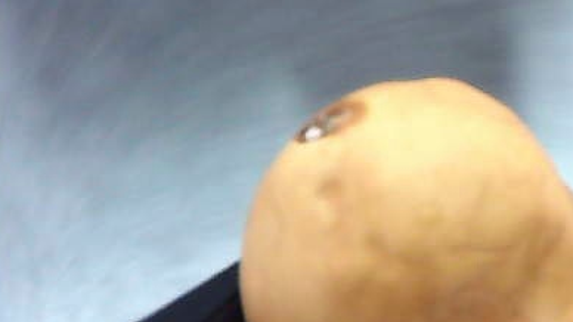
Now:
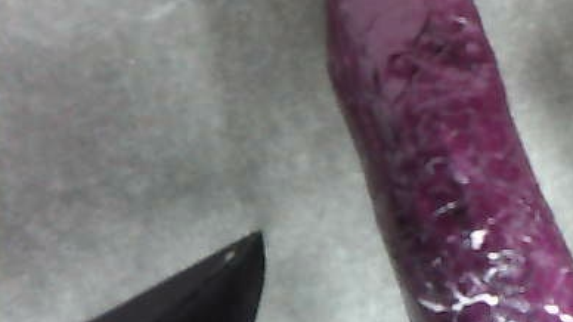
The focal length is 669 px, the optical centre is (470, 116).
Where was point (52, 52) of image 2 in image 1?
out of view
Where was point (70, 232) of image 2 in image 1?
out of view
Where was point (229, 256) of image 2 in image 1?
on the gripper
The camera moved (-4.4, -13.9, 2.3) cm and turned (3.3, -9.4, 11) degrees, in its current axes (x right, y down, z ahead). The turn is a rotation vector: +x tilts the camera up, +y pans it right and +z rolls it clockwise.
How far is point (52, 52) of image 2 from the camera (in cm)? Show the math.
Match in image 1: out of view, so can't triangulate
Depth by eye ~ 15.1 cm
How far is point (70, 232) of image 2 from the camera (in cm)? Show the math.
Match in image 1: out of view, so can't triangulate
Depth by eye ~ 15.1 cm
